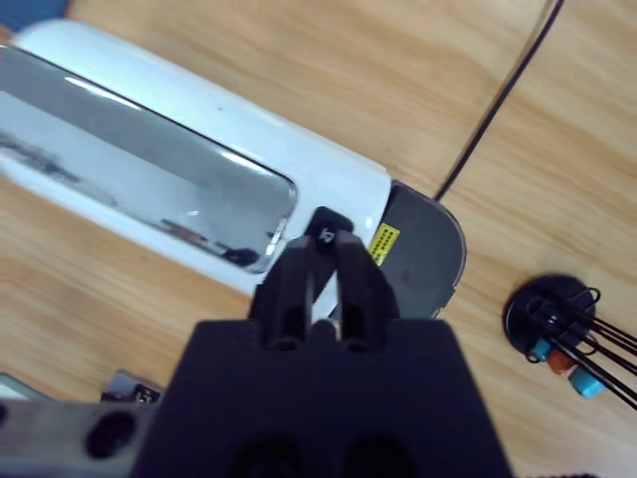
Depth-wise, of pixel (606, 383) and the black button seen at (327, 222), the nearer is the black button seen at (327, 222).
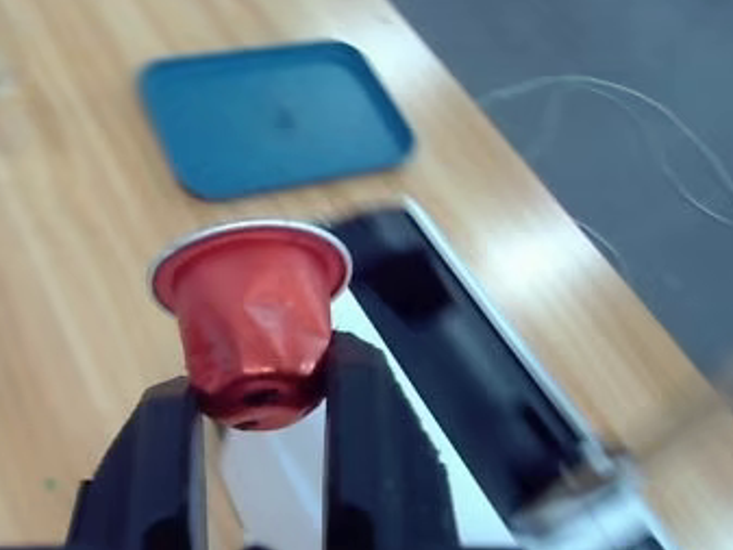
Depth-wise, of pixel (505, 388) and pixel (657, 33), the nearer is pixel (505, 388).
